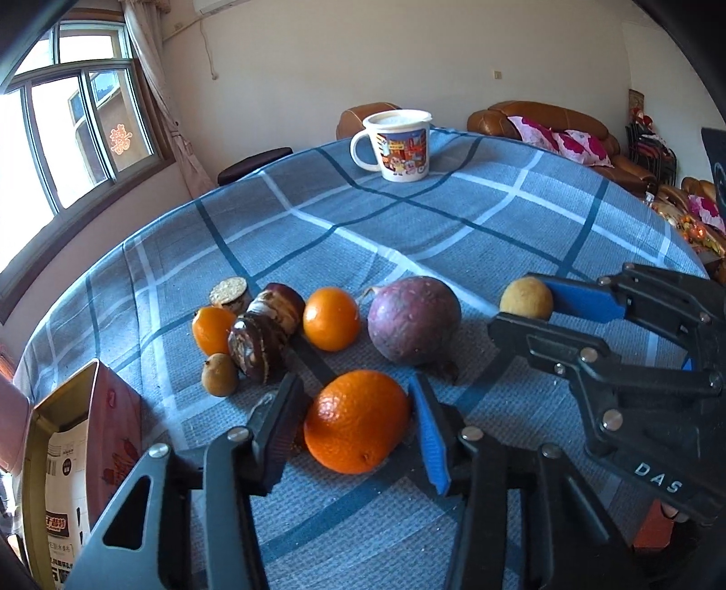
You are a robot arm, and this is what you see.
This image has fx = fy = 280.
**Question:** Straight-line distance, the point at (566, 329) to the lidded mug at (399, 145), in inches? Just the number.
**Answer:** 13.0

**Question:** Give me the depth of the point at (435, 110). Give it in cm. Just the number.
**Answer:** 191.2

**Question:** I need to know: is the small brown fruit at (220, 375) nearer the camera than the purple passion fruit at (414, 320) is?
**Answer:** no

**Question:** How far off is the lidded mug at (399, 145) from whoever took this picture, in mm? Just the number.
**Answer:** 320

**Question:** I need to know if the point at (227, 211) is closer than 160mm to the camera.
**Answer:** no

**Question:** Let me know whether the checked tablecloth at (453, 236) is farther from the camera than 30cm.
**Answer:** no

